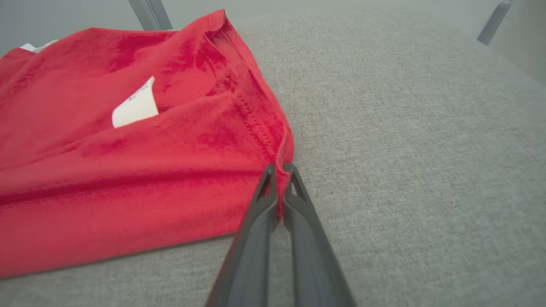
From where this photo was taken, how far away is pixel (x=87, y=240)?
0.094 m
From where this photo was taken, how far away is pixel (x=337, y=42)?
0.208 m
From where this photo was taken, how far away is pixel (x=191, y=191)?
0.107 m
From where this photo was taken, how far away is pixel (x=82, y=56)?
0.176 m
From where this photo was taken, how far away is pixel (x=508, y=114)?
0.140 m
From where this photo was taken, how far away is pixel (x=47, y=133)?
0.131 m
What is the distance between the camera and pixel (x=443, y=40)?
0.209 m
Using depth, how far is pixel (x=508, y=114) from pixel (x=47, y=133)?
0.315 m
